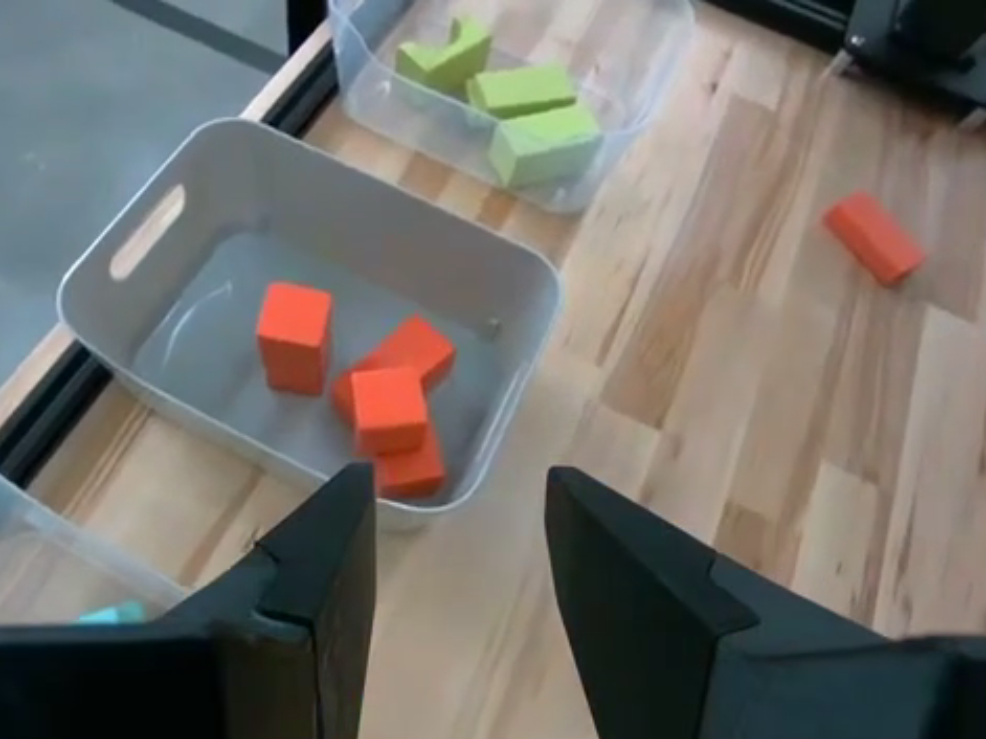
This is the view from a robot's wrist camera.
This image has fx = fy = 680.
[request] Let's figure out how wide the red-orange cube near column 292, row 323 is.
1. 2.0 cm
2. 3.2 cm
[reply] 2.
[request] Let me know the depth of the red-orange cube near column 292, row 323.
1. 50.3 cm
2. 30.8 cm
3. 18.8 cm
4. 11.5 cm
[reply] 2.
